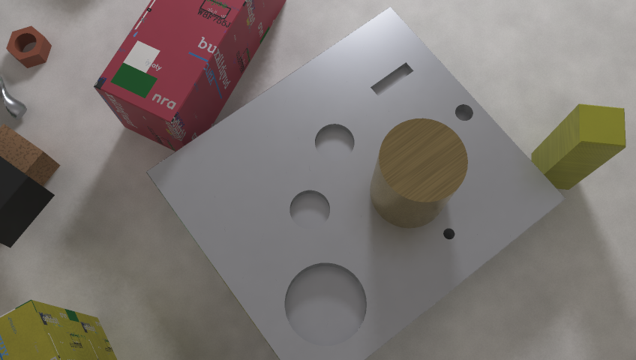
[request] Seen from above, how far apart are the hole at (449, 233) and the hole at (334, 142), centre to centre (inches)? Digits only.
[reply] 3.7
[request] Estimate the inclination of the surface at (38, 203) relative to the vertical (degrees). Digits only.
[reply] 10
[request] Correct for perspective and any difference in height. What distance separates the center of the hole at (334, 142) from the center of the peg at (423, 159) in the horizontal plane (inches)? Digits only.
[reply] 2.3
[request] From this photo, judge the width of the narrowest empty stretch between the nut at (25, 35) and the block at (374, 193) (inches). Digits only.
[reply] 5.6
